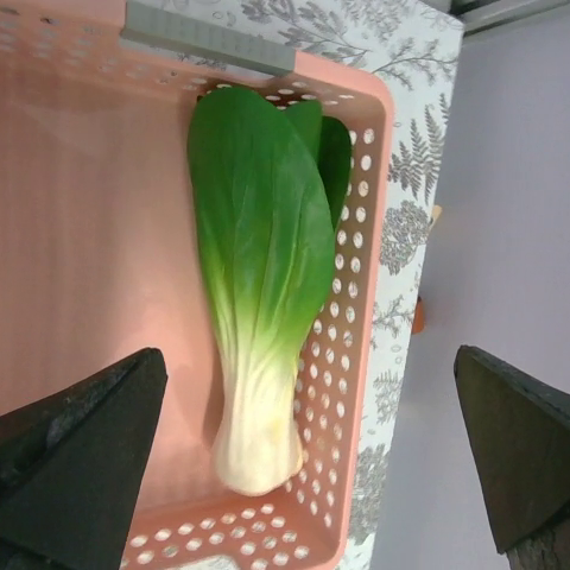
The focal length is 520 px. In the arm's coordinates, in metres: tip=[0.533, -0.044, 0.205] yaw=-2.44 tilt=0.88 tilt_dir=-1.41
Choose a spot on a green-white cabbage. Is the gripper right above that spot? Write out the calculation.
Green-white cabbage: pixel (265, 261)
Where the gripper would land: (145, 282)
Gap right in the picture ~ 0.046 m
Gap up in the picture ~ 0.015 m
Picture right, in the arm's axes = (cos(yaw), sin(yaw)) = (cos(-2.44), sin(-2.44)) = (-0.764, -0.645)
Picture up, in the arm's axes = (-sin(yaw), cos(yaw)) = (0.645, -0.764)
Move = gap right * picture right + gap up * picture up = 0.046 * (-0.764, -0.645) + 0.015 * (0.645, -0.764) = (-0.025, -0.041) m
Target = tip + move = (0.533, -0.044) + (-0.025, -0.041) = (0.508, -0.085) m
Length of the move = sqrt((-0.025)**2 + (-0.041)**2) = 0.048 m
Lined up (within 0.02 m)? 0.048 >= 0.02, so no
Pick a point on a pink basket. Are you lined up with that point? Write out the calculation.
Pink basket: pixel (42, 179)
Where the gripper would land: (145, 282)
Gap right in the picture ~ -0.052 m
Gap up in the picture ~ 0.059 m
Picture right, in the arm's axes = (cos(yaw), sin(yaw)) = (cos(-2.44), sin(-2.44)) = (-0.764, -0.645)
Picture up, in the arm's axes = (-sin(yaw), cos(yaw)) = (0.645, -0.764)
Move = gap right * picture right + gap up * picture up = -0.052 * (-0.764, -0.645) + 0.059 * (0.645, -0.764) = (0.078, -0.012) m
Target = tip + move = (0.533, -0.044) + (0.078, -0.012) = (0.611, -0.056) m
Length of the move = sqrt(0.078**2 + (-0.012)**2) = 0.079 m
Lined up (within 0.02 m)? 0.079 >= 0.02, so no
